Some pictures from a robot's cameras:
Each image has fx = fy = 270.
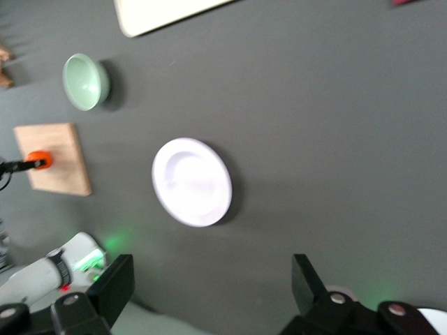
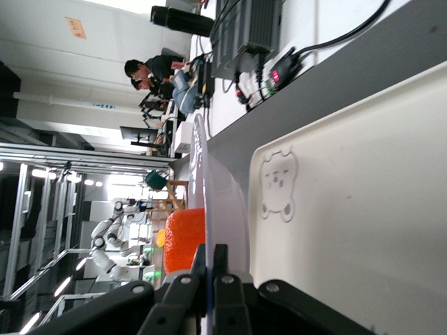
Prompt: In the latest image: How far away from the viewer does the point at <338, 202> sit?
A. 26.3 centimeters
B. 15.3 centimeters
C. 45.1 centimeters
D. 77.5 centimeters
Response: A

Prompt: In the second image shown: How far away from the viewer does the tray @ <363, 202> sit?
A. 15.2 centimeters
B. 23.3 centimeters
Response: B

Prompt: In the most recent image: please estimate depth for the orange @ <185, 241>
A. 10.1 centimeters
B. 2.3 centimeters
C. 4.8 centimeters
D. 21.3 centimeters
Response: D

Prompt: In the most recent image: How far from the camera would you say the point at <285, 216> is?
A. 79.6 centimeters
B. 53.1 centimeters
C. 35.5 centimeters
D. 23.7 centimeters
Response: C

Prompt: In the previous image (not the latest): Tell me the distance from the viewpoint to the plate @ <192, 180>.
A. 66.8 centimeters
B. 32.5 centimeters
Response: A

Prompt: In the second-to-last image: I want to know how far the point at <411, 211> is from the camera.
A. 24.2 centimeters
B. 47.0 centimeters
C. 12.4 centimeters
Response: B

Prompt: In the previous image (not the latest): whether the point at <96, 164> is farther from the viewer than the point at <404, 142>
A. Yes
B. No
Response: A

